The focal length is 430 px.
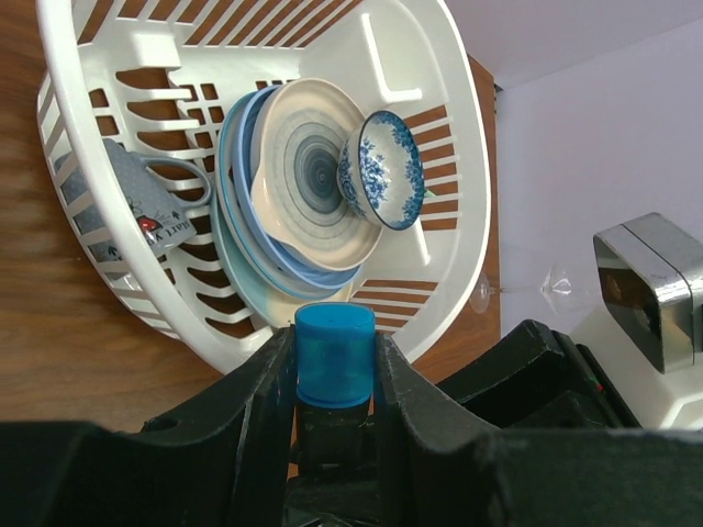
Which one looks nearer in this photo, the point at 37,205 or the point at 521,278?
the point at 37,205

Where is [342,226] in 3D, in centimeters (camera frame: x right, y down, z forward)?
(-1.7, -4.2, 44.7)

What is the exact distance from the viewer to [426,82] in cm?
48.4

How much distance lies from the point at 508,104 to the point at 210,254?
0.823 metres

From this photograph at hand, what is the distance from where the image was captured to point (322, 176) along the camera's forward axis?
426mm

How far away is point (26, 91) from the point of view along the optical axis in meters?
0.308

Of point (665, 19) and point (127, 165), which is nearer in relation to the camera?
point (127, 165)

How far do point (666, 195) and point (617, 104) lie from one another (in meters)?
0.200

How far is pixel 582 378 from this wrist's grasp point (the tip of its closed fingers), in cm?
9.4

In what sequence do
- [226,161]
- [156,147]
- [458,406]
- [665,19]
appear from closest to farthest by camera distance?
[458,406] → [226,161] → [156,147] → [665,19]

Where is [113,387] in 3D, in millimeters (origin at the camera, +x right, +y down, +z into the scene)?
(-195, 95, 337)

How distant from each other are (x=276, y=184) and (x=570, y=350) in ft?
0.919

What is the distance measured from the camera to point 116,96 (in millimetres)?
343

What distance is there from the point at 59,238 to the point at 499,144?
87.6 centimetres

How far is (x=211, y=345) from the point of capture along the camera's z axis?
22.8 cm

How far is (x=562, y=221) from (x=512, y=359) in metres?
0.764

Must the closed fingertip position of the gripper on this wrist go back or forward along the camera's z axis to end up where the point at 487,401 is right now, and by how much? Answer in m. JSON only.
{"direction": "forward", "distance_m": 0.028}

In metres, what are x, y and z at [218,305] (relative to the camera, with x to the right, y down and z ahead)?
(-0.127, 0.035, 0.387)

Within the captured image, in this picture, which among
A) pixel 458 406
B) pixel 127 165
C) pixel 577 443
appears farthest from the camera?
pixel 127 165

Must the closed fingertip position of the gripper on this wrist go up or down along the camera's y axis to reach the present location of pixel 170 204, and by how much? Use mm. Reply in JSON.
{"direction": "up", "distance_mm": 70}

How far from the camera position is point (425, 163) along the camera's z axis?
20.50 inches

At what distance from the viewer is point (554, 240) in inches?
33.58

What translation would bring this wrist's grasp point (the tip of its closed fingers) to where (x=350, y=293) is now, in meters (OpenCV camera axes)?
(-0.001, 0.006, 0.348)

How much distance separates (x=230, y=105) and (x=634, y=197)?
0.711m

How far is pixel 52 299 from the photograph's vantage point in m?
0.311

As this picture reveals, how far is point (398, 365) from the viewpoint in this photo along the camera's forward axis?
0.346ft

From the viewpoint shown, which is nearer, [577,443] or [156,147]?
[577,443]
